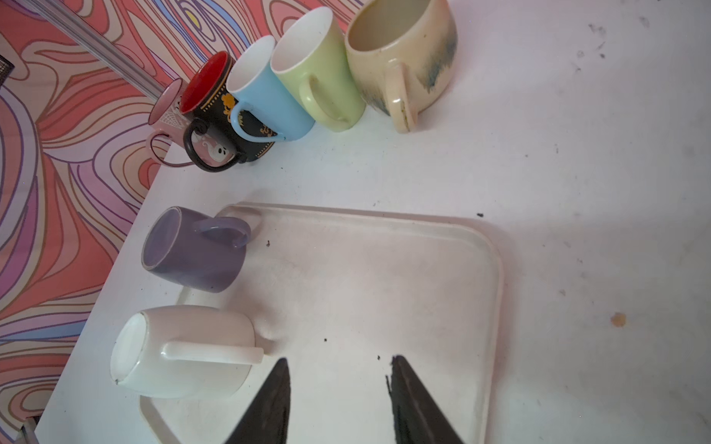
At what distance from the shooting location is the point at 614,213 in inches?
7.08

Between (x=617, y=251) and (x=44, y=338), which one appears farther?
(x=44, y=338)

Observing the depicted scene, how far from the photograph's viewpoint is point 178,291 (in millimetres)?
376

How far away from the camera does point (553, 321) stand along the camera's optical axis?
17.1 centimetres

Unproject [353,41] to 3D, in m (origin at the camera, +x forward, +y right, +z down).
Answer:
(0.255, -0.003, -0.167)

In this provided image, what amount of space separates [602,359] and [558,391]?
0.029 meters

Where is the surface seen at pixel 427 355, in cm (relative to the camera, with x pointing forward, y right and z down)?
(19.2, 5.2, 9.1)

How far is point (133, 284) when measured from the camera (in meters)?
0.456

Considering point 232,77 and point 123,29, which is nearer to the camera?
point 232,77

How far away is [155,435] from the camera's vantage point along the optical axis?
0.886 feet

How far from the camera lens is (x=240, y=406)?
0.812ft

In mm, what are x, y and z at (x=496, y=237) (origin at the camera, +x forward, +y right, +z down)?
(205, 106, 12)

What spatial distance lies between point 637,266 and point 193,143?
523 mm

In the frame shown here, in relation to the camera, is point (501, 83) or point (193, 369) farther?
point (501, 83)

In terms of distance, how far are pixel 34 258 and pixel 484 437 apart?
2.621ft

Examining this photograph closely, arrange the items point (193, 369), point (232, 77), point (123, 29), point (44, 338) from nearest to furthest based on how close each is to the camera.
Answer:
1. point (193, 369)
2. point (232, 77)
3. point (44, 338)
4. point (123, 29)

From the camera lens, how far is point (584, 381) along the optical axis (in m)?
0.155

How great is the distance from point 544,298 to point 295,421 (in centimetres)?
21.2

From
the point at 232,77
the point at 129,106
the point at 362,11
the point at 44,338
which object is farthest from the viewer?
the point at 129,106

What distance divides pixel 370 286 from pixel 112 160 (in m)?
0.730

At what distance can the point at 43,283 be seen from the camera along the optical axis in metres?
0.482

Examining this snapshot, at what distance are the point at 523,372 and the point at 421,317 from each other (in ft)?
0.220

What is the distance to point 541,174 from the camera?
0.208m
